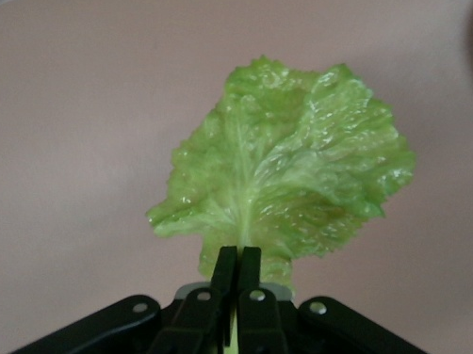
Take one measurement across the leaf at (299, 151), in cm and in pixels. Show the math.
Actual span ~ 13.4 cm
Edge pixels: (197, 267), (362, 82)
Apparent span = sqrt((362 - 197)**2 + (267 - 82)**2) = 248 px
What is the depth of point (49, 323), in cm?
41.6
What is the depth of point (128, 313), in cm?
10.7
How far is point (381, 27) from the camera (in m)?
0.390
